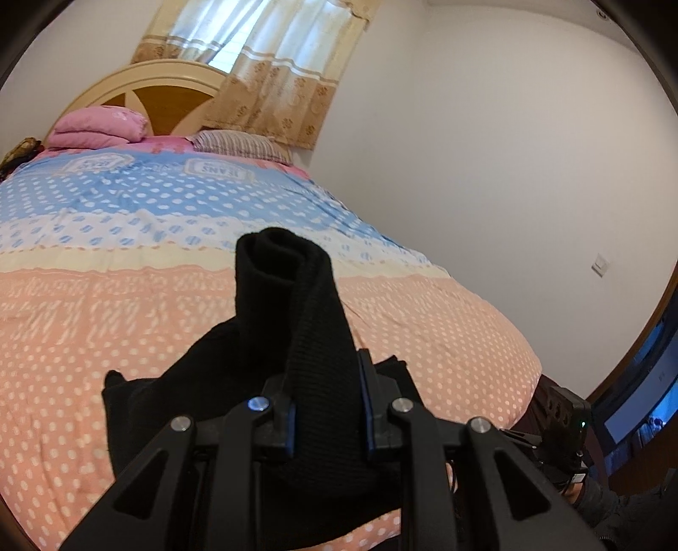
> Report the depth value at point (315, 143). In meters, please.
Approximately 1.925 meters.
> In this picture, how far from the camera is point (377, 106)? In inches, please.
Estimated at 68.2 inches.
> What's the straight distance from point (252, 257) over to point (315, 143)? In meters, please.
~2.171 meters
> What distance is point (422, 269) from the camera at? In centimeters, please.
Its depth is about 76.4 centimeters.
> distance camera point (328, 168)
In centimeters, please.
That's 214.7 centimeters.
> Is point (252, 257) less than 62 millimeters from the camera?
no
